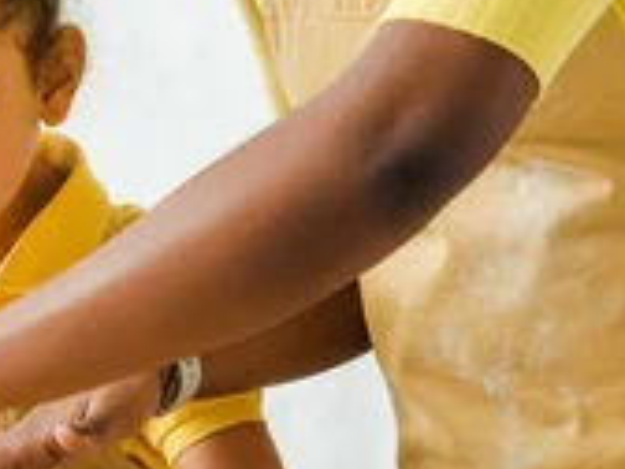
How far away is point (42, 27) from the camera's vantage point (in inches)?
59.9

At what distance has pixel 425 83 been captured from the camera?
103 centimetres

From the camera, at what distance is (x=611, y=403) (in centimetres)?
130

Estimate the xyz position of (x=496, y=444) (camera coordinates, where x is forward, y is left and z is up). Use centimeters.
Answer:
(134, -8, -9)

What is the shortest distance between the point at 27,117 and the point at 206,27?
185 centimetres

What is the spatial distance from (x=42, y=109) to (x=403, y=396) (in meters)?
0.27

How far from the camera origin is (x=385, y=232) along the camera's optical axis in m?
1.02

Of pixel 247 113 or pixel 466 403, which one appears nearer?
pixel 466 403

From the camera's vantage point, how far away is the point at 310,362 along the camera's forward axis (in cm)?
145

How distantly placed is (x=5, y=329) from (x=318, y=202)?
12 cm

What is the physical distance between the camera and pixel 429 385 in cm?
136

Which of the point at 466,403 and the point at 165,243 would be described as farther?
the point at 466,403

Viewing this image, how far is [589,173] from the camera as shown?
130cm

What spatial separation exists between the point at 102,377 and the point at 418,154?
132 mm

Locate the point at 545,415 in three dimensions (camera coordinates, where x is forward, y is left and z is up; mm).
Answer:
(1319, -102, -79)

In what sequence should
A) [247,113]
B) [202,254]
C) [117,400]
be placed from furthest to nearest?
[247,113] > [117,400] > [202,254]

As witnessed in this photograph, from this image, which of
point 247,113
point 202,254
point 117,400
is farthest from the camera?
point 247,113

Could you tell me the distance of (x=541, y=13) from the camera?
1.07 m

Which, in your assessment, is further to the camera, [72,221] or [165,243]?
[72,221]

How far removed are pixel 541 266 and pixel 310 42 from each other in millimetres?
168

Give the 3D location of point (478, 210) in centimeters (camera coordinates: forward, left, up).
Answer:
(133, -7, 1)

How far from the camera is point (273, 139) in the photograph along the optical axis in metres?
1.02

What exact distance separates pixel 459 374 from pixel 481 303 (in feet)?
0.12
